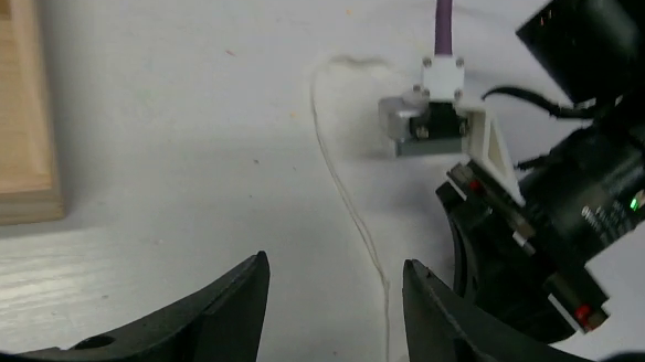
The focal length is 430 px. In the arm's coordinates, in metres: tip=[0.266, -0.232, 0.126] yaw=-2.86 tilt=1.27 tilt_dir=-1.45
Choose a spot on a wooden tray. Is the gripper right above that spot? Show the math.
Wooden tray: pixel (30, 199)
Going straight down, the gripper lands at: (246, 305)
Offset right in the picture ≈ -0.104 m
Offset up in the picture ≈ 0.031 m
Picture right, in the arm's axes = (cos(yaw), sin(yaw)) = (cos(-2.86), sin(-2.86)) = (-0.961, -0.278)
Picture up, in the arm's axes = (-sin(yaw), cos(yaw)) = (0.278, -0.961)
Move = offset right * picture right + offset up * picture up = -0.104 * (-0.961, -0.278) + 0.031 * (0.278, -0.961) = (0.109, -0.001) m
Goal = tip + move = (0.266, -0.232) + (0.109, -0.001) = (0.375, -0.233) m
Length of the move = sqrt(0.109^2 + (-0.001)^2) = 0.109 m
Lined up (within 0.02 m)? 0.109 >= 0.02, so no
